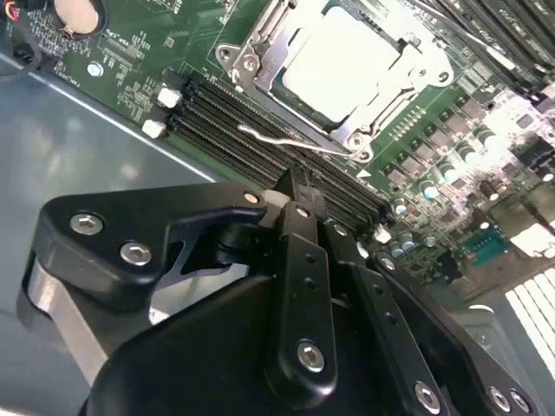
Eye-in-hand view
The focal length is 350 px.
[request] Tell me how far into the scene the surface at (495, 356) sits, measured from the camera. Measure in inches. Round it.
[reply] 7 inches
[request] Estimate the distance between the camera and the surface at (194, 198). Measure in inches. Round it.
[reply] 4 inches
[request] what depth is the surface at (394, 245) at
Measure in inches. Round it.
[reply] 9 inches
[request] Please report the distance between the lens and the surface at (455, 25). Measure in inches. Round it.
[reply] 6 inches
